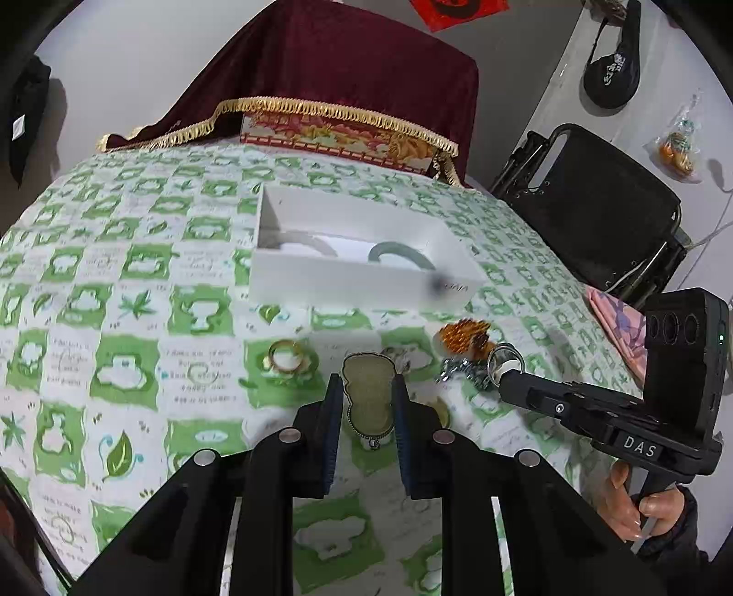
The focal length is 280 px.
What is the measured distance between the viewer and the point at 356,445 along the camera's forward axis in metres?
0.140

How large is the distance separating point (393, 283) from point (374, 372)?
0.084m

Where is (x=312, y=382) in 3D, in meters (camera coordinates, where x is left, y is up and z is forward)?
(0.032, -0.040, 0.157)

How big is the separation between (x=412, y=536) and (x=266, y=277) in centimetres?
17.1

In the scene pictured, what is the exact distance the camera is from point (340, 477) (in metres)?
0.124

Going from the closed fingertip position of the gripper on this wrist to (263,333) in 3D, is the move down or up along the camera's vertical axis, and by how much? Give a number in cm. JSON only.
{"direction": "up", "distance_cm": 2.2}

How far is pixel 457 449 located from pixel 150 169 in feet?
1.405

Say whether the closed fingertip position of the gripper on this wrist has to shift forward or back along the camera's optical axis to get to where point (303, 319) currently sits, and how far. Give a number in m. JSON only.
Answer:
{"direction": "forward", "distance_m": 0.056}

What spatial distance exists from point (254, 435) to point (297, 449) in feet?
0.209

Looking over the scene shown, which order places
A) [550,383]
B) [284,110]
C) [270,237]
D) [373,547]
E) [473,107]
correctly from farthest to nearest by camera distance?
[473,107]
[284,110]
[270,237]
[550,383]
[373,547]

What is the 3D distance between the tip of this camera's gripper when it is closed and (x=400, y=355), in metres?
0.069

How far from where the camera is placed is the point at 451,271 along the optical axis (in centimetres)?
26.5

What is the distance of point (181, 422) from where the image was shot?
0.110 meters

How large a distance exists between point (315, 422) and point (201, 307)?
0.121 m

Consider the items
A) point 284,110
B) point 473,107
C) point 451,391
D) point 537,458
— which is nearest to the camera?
point 537,458

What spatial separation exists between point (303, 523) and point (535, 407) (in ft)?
0.450

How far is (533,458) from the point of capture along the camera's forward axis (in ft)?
0.206

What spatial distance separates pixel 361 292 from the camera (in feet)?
0.657

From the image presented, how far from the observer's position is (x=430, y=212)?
0.412 m

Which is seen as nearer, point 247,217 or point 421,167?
point 247,217

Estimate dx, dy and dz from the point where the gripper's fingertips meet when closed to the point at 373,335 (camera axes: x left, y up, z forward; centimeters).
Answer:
(-0.4, 1.8, 6.8)

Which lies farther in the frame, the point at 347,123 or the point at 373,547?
the point at 347,123

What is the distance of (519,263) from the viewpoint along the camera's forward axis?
1.355 feet

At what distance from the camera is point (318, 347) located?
0.575ft

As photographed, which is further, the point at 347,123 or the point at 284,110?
the point at 347,123

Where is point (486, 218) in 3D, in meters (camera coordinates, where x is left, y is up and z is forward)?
(-0.237, 0.187, 0.508)

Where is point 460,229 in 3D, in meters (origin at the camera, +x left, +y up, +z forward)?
(-0.141, 0.126, 0.401)
